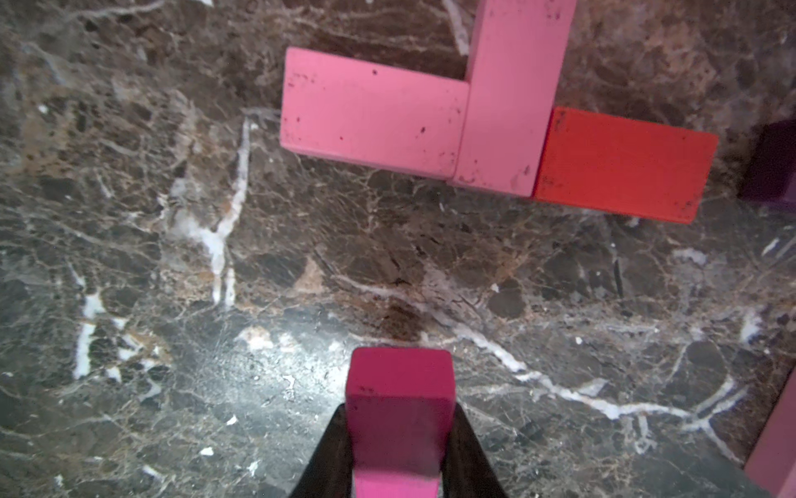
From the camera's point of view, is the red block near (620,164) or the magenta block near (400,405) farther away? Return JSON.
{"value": "red block"}
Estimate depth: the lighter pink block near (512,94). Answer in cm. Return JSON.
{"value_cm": 9.6}
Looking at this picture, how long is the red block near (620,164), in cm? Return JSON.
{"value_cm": 6.1}
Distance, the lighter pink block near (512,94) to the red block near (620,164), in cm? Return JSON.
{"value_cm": 4.6}
